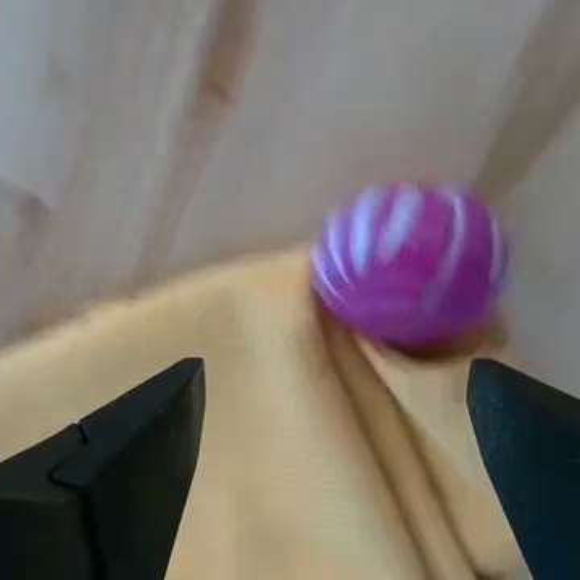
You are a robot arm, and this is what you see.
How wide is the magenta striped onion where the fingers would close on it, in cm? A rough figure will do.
The magenta striped onion measures 6 cm across.
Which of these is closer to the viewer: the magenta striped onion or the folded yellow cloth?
Measured from the camera, the closer of the magenta striped onion and the folded yellow cloth is the magenta striped onion.
